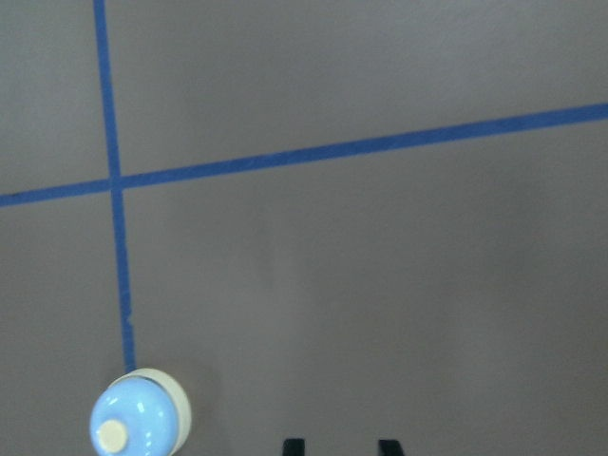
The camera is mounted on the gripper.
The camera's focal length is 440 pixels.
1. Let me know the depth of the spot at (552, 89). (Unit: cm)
28.3 centimetres
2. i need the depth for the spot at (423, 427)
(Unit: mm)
290 millimetres
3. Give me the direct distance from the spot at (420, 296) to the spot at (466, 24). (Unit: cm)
18.8 centimetres
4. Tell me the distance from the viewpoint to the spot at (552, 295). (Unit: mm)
276 millimetres
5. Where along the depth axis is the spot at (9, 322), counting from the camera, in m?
0.375 metres
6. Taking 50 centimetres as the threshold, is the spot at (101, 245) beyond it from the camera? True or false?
false
